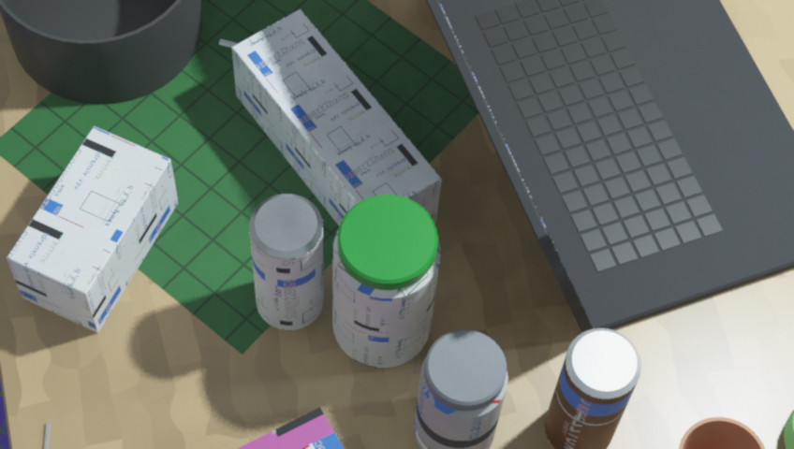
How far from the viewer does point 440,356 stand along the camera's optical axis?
44.22 inches

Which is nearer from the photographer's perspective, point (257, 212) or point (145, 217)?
point (257, 212)

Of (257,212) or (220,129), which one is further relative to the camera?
(220,129)

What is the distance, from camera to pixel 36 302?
1.265m

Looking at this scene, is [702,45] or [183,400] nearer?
[183,400]

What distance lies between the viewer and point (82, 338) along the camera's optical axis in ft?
4.127

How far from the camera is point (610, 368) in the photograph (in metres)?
1.117

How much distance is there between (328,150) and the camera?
4.130 ft

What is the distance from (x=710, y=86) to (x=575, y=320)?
24.9cm

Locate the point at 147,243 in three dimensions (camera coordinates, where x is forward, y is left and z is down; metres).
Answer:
(1.284, 0.199, 0.015)

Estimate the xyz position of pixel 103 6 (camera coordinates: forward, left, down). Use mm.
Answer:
(1400, 255, -190)

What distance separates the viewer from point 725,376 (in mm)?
1263

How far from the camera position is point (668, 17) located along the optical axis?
1.407 meters

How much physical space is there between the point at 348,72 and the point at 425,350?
231 millimetres

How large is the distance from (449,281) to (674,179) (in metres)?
0.208

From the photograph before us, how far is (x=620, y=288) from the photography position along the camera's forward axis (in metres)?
1.282

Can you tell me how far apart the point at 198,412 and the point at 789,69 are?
590 mm
